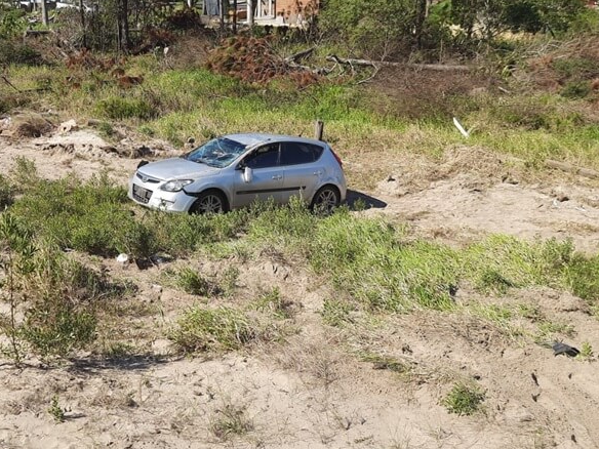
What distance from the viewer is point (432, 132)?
17.6 m

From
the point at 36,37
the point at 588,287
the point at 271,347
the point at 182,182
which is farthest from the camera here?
the point at 36,37

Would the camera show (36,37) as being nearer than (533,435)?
No

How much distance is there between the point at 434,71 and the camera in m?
23.4

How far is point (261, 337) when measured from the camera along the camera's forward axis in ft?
23.9

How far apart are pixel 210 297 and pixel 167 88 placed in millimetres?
14546

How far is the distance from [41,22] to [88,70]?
19346 mm

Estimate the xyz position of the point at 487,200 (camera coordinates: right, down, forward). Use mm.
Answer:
(3575, -462, 13336)

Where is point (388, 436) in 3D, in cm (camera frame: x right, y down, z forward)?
(76, 182, 595)

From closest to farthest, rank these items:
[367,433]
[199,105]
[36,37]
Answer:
[367,433], [199,105], [36,37]

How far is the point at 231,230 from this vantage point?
1032 centimetres

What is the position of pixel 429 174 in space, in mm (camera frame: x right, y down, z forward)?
(2733, -1058, 14705)

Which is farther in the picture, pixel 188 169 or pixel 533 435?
pixel 188 169

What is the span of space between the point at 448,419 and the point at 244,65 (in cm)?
2029

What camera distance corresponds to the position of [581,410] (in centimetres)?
651

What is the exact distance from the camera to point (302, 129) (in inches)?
687

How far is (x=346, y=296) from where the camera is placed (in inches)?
328

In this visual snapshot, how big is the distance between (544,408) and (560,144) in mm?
11803

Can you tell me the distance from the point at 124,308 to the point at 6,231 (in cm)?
182

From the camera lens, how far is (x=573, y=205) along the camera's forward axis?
13.2m

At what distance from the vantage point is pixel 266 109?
1997 centimetres

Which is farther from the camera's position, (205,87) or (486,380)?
(205,87)

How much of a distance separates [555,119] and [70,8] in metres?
21.4
